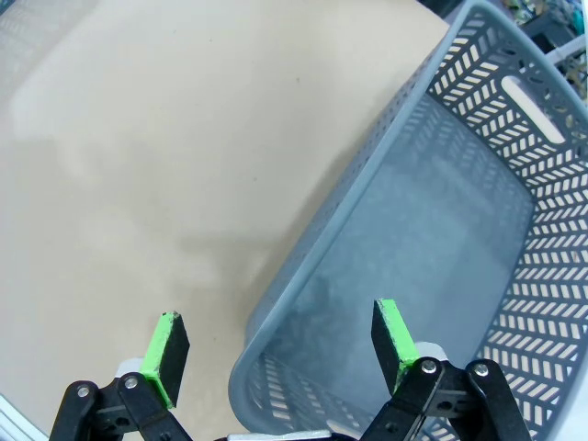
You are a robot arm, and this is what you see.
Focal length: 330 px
Question: Of the two, point (352, 29) and point (164, 414), which one is farther back?
Answer: point (352, 29)

Question: Between point (139, 180) and point (443, 135), what's closest to the camera?
Answer: point (139, 180)

Question: Tell me how far into the scene point (475, 260) sits, measured from the camera. In centimetres, please. Leave out the unit.
Answer: 28.1

Question: Checking: how far is point (250, 96) from my camera right now in centimetres? Leave out the unit.
Answer: 26.3

